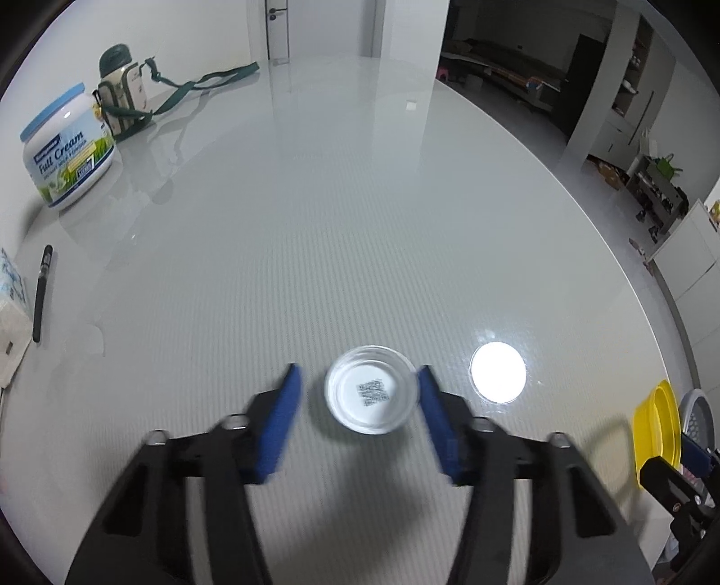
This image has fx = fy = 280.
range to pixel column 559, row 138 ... 240.0 centimeters.
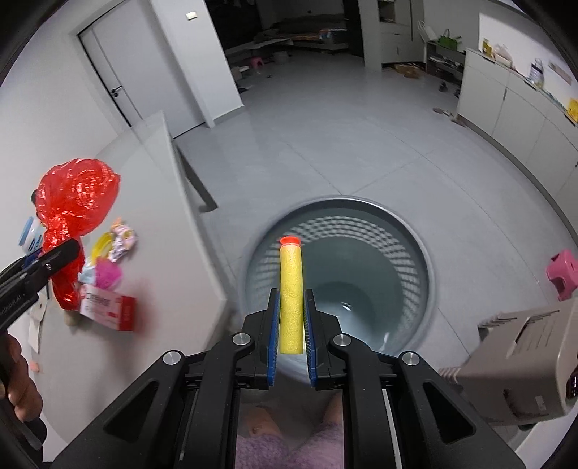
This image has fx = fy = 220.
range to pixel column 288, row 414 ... 73.0 centimeters.
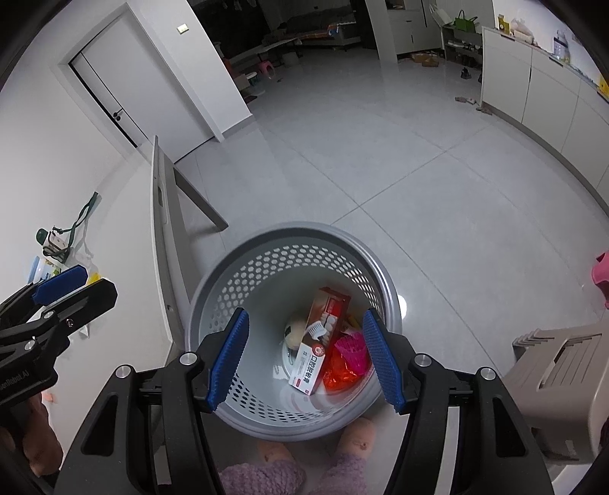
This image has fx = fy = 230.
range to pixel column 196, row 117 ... 196.0 centimeters.
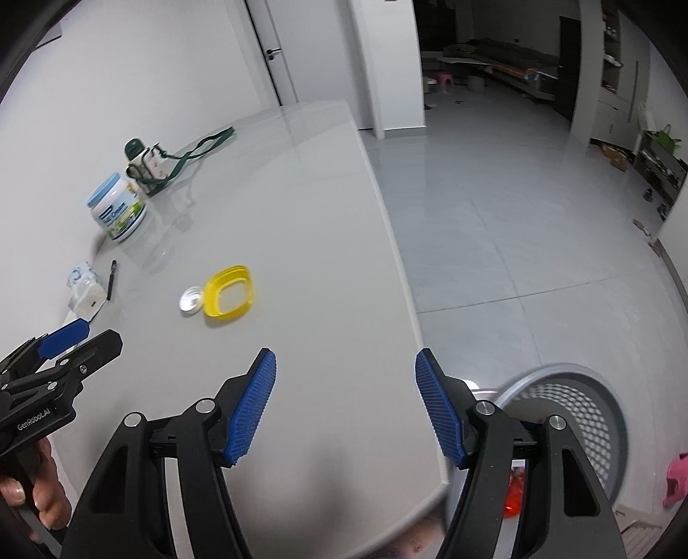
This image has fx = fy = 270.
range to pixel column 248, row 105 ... 153.2 centimeters.
